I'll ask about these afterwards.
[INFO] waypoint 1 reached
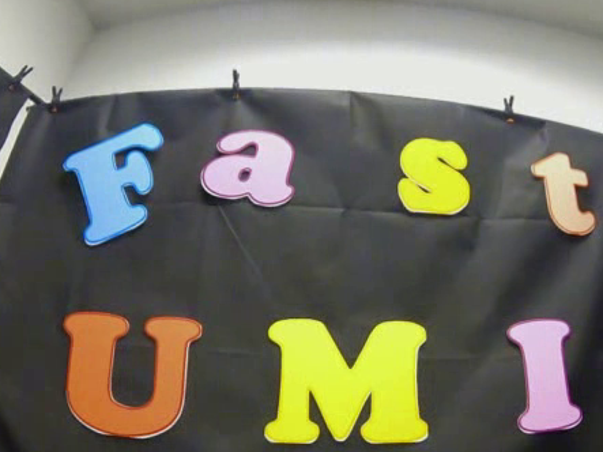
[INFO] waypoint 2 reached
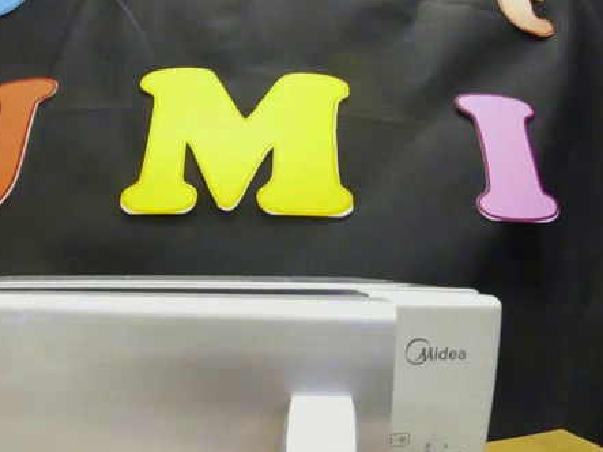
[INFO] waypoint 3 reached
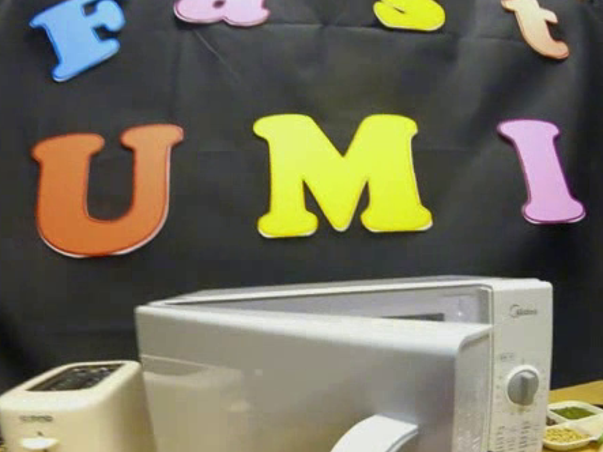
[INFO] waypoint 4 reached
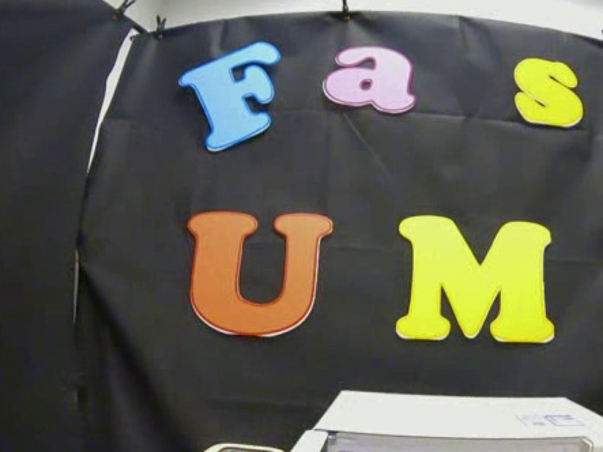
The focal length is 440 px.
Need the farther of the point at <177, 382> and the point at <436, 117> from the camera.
The point at <436, 117>

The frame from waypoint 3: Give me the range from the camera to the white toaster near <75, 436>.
303 millimetres

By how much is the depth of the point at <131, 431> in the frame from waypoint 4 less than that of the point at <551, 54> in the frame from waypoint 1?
842 millimetres

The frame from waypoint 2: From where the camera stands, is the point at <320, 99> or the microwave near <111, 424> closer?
The microwave near <111, 424>

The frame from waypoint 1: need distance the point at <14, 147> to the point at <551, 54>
2118 millimetres

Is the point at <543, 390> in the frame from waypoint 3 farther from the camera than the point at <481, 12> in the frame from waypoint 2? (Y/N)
N

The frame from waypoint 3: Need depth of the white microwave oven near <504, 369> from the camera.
355 millimetres

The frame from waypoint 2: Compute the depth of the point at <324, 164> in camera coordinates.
665 millimetres

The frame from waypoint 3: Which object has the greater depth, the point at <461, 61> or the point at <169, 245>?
The point at <461, 61>

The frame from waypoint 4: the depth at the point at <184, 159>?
1009 millimetres

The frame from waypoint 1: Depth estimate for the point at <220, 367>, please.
833 millimetres

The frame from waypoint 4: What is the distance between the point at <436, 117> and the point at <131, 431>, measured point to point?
1066 millimetres

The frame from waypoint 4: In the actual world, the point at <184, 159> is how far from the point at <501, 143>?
735 millimetres

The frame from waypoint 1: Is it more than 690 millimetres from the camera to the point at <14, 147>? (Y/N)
Y

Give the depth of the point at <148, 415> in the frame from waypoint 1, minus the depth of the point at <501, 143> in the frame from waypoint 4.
-168 millimetres

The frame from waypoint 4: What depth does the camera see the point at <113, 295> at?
877 millimetres

